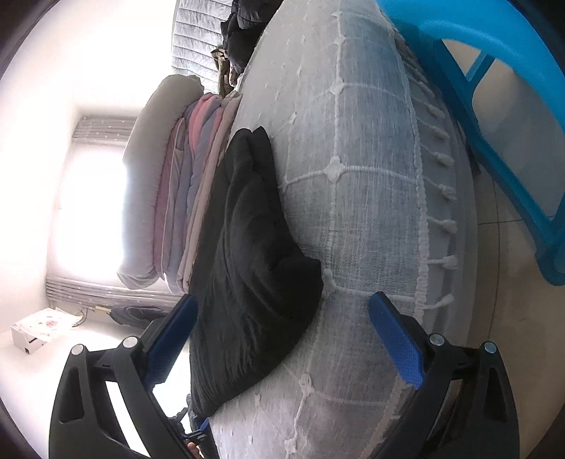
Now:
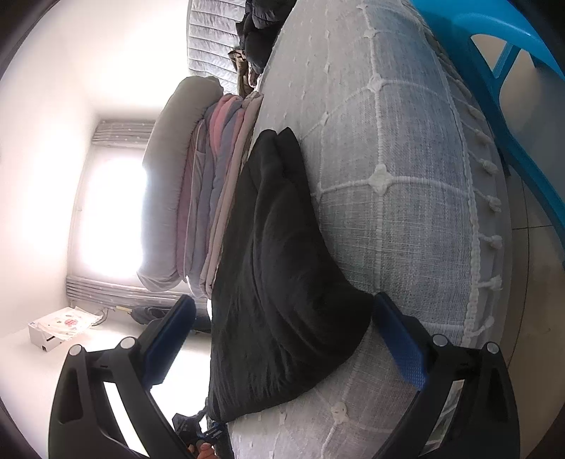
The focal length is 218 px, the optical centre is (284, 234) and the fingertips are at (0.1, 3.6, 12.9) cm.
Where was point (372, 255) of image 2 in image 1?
[325, 234]
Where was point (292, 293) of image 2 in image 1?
[253, 259]
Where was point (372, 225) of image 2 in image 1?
[326, 208]
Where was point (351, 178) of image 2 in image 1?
[311, 169]
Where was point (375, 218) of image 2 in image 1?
[329, 202]
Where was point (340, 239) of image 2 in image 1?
[301, 223]
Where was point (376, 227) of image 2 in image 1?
[330, 210]
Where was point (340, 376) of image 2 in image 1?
[303, 348]
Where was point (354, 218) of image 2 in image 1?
[312, 203]
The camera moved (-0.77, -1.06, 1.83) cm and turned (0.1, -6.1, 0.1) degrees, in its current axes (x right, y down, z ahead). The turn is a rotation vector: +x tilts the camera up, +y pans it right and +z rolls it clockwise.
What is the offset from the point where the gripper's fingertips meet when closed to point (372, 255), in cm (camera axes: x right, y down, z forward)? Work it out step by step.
Same point in image 1: (325, 234)
Lens distortion: too large to triangulate
Depth ≈ 11.6 cm
Right of the camera ≈ 5.0 cm
Down from the camera ≈ 1.2 cm
From the fingertips = (right, down, depth) − fingertips = (5.0, 1.2, 11.6) − (0.1, 3.6, 12.9) = (4.9, -2.4, -1.3) cm
If I closed now, would that point be between the fingertips? no
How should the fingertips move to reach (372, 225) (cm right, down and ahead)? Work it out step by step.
Same point in image 1: (326, 208)
Lens distortion: too large to triangulate
Depth ≈ 11.8 cm
Right of the camera ≈ 5.1 cm
Down from the camera ≈ -0.5 cm
From the fingertips = (right, down, depth) − fingertips = (5.1, -0.5, 11.8) − (0.1, 3.6, 12.9) = (5.0, -4.1, -1.1) cm
If I closed now, would that point be between the fingertips? no
